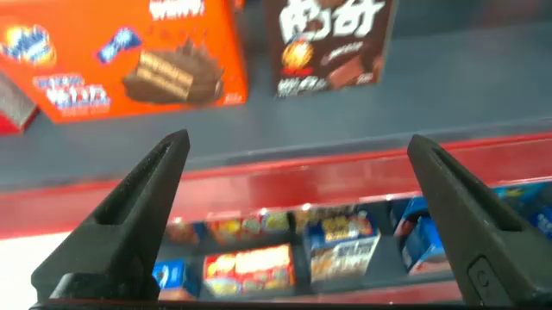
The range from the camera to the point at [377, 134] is 20.2 centimeters.
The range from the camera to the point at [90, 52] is 20.2 centimeters.
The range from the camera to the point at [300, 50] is 20.8 centimeters.
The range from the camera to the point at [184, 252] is 59.0 centimeters.
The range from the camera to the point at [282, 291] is 52.1 centimeters.
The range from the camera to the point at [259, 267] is 48.7 centimeters.
